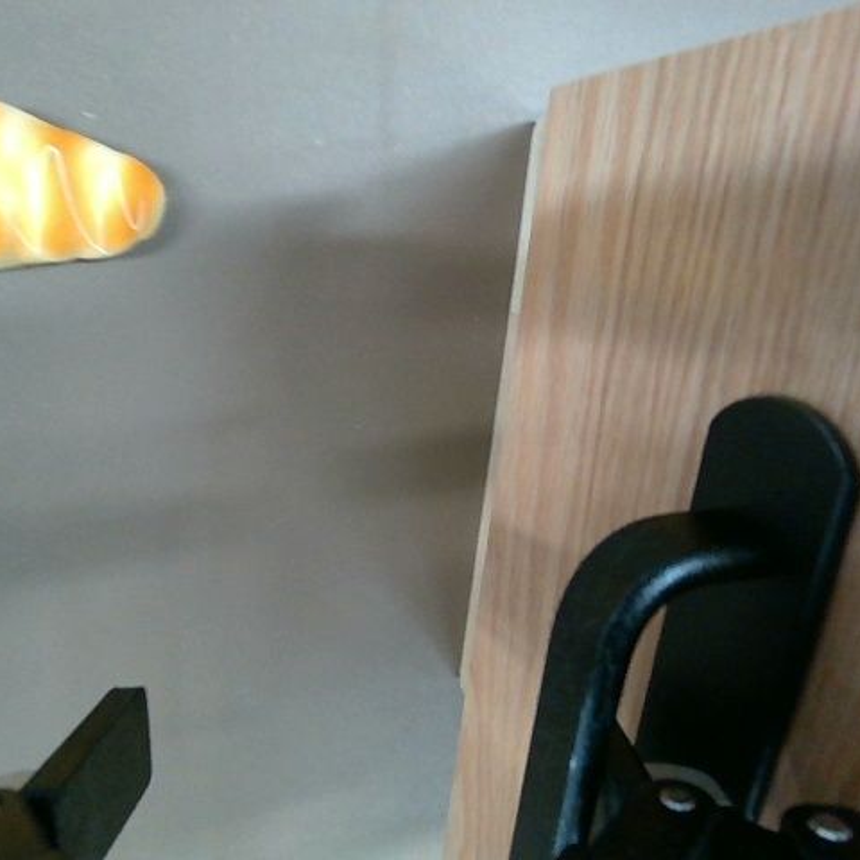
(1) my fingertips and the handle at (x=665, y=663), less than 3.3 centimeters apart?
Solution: No
